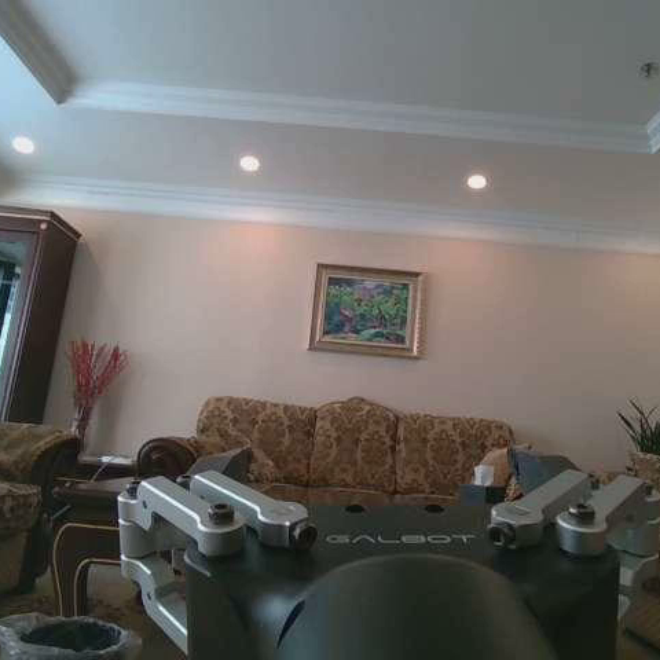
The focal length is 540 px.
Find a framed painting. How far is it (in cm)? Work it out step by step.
Position in the image: (365, 310)
Edge pixels: (313, 306), (422, 315)
Apparent size = sqrt((422 - 313)^2 + (315 - 306)^2) = 109 px
Actual size ≈ 77.9 cm
Depth = focal length * actual size / apparent size = 540 * 77.9 / 109 = 385.9 cm
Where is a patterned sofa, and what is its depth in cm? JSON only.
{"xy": [355, 446], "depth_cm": 338.7}
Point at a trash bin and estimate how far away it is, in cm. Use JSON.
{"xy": [66, 637], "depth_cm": 116.4}
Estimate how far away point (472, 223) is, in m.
4.044
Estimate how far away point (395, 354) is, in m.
3.824
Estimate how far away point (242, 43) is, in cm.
267.5
